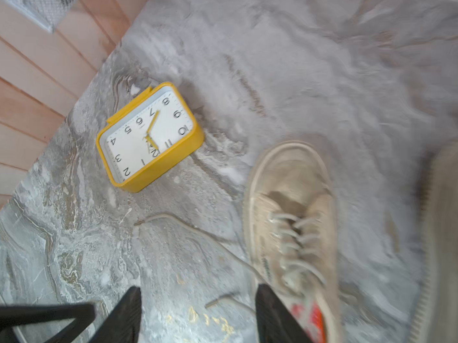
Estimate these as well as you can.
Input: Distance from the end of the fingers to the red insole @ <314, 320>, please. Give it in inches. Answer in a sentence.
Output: The distance separating the red insole @ <314, 320> from the fingertips is 6.0 in.
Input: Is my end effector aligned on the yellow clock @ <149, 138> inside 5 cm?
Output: nope
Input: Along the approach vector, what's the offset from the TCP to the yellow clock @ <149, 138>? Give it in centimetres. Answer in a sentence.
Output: For the fingertips to be even with the yellow clock @ <149, 138>, the arm must advance 24.4 cm.
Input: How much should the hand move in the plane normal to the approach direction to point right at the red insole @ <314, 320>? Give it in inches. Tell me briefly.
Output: It's 3.9 in right and 4.1 in down.
